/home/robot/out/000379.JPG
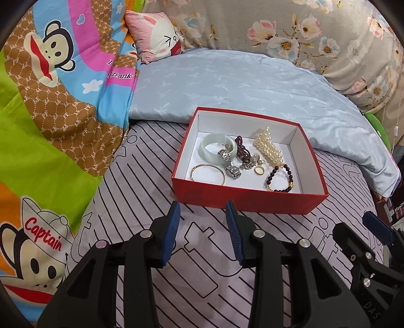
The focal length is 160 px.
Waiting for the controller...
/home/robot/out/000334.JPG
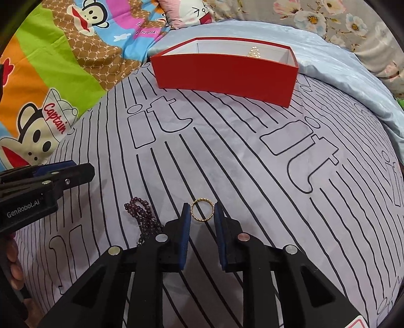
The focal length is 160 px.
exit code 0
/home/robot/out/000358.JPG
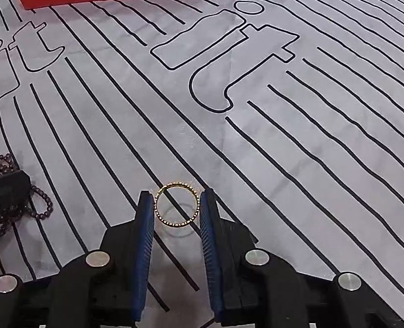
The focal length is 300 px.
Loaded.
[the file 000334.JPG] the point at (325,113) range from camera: 7 inches
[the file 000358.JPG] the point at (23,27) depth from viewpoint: 10 inches
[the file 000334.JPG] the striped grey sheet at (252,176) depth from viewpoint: 6 inches
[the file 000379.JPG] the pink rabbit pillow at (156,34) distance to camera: 22 inches
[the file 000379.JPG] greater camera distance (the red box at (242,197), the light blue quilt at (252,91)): The light blue quilt
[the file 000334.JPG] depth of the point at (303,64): 9 inches
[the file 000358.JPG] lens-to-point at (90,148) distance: 7 inches
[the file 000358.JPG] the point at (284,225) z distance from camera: 6 inches
